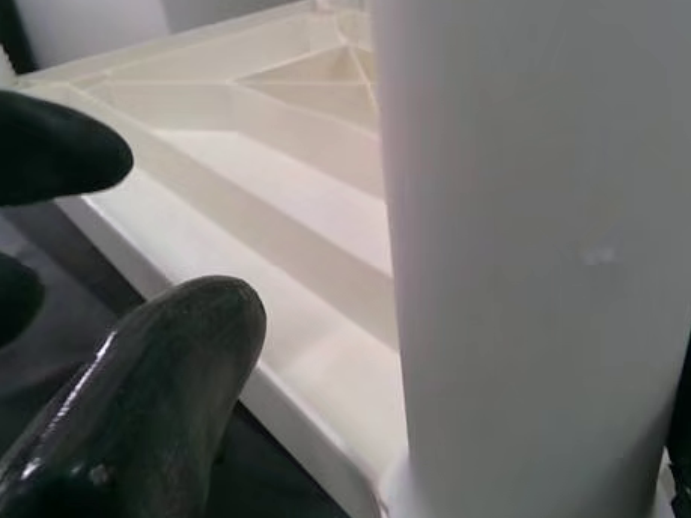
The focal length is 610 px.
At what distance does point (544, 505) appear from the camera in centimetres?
7.1

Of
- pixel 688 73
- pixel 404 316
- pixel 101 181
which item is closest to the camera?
pixel 688 73

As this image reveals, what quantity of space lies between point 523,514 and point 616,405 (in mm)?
18

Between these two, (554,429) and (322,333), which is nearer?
(554,429)

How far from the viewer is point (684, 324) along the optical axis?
0.06 meters

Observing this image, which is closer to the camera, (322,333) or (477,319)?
(477,319)

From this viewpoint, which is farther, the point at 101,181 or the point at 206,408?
the point at 101,181

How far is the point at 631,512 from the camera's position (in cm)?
7.4

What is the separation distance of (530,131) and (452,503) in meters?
0.05

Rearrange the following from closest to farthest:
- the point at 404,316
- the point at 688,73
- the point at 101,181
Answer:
1. the point at 688,73
2. the point at 404,316
3. the point at 101,181

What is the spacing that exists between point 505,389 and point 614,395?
0.01 m

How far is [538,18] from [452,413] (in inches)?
1.74

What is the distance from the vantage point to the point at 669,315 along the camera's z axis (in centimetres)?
6.1

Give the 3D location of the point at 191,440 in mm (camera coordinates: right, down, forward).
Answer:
(-17, 20, 70)

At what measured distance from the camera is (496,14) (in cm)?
5.1

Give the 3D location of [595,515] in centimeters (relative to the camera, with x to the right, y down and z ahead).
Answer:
(3.0, 3.1, 7.2)

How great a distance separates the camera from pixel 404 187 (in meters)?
0.06

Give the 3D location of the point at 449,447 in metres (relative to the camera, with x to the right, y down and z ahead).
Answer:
(0.013, 0.023, 0.074)

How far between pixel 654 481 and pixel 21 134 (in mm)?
146

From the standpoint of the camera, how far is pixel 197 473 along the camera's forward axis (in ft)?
0.23

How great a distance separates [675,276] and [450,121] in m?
0.03

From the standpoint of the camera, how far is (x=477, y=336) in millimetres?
64

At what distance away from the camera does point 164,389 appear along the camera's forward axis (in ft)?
0.22
